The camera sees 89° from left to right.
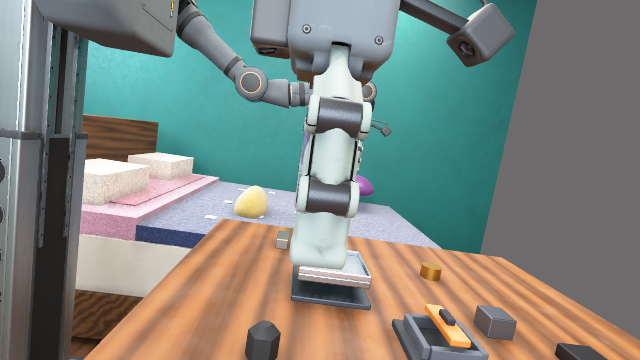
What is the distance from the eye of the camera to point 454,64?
2883 mm

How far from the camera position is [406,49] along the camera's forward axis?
2.84m

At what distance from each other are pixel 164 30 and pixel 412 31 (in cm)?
255.5

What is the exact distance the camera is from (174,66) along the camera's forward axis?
2760mm

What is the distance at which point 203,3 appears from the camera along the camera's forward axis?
2.71 meters

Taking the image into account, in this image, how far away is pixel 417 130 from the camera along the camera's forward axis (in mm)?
2940

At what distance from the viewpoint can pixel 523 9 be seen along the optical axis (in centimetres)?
285.5

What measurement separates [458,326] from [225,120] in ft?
9.00

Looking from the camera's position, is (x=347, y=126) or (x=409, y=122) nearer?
(x=347, y=126)

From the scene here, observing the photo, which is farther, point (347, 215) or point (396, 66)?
point (396, 66)

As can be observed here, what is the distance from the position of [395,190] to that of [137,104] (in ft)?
7.74

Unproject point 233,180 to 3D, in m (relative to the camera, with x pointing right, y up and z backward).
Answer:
(-0.765, -0.004, -2.909)

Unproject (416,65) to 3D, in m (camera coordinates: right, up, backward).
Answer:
(0.841, 0.998, -2.866)

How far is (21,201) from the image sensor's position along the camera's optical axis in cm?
65.8

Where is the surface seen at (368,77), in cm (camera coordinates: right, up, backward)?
(2.6, 5.5, -17.5)

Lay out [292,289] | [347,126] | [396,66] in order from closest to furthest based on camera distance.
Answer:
1. [347,126]
2. [292,289]
3. [396,66]

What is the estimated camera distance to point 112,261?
54.19 inches

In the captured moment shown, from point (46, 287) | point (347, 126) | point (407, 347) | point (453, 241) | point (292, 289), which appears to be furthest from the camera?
point (453, 241)

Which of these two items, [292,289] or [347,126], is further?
[292,289]

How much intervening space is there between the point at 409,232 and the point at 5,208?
1817 millimetres

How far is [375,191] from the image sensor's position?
2.99 meters

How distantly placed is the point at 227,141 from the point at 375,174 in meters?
1.34

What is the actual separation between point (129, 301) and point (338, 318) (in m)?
1.31
